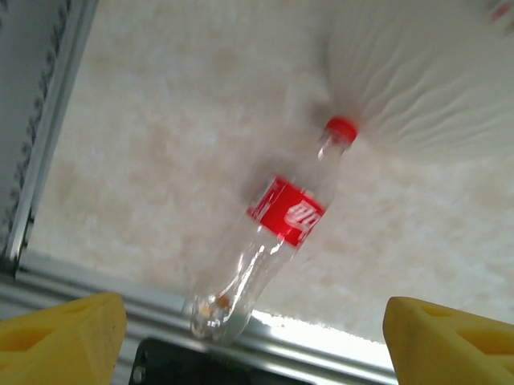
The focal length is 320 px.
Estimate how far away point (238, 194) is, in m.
0.340
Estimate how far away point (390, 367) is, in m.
0.325
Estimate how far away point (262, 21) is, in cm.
34.5
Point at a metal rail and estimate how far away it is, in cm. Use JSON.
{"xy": [337, 344], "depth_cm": 32.9}
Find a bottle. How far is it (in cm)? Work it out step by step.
Location: (277, 229)
Endpoints: (197, 337), (348, 121)
Apparent size = √((348 − 197)² + (337 − 121)²) = 264 px
True size ≈ 24.8 cm
Distance = focal length × true size ÷ apparent size = 320 × 24.8 ÷ 264 = 30.1 cm
